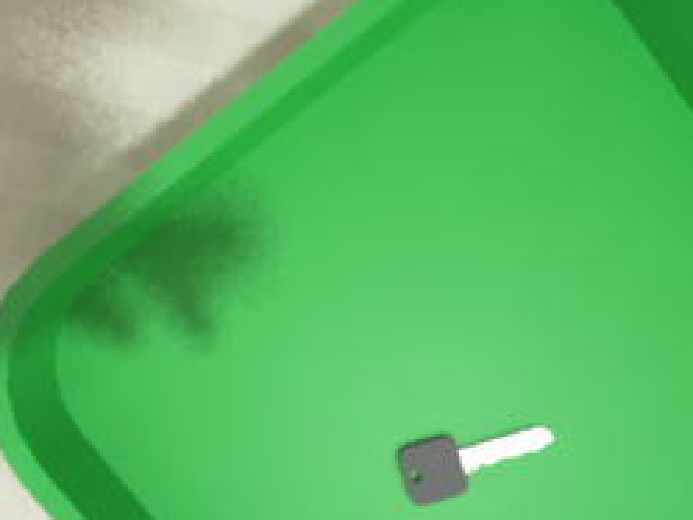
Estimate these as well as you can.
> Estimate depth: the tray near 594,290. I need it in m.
roughly 0.232 meters
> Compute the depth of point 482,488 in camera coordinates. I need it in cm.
roughly 22.8 centimeters
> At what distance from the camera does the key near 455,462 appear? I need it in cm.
roughly 22.4 centimeters
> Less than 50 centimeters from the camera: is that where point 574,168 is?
yes
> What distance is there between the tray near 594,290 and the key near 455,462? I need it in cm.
roughly 7.5 centimeters
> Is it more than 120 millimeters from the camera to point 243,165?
yes
